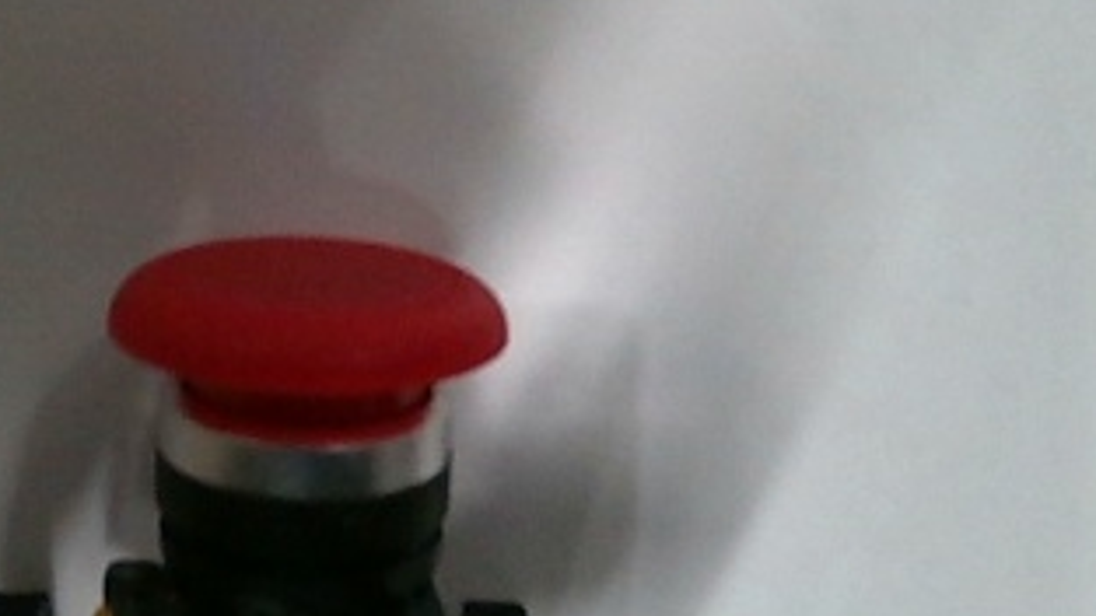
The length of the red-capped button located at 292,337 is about 3.9 centimetres.
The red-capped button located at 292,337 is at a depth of 12.9 centimetres.
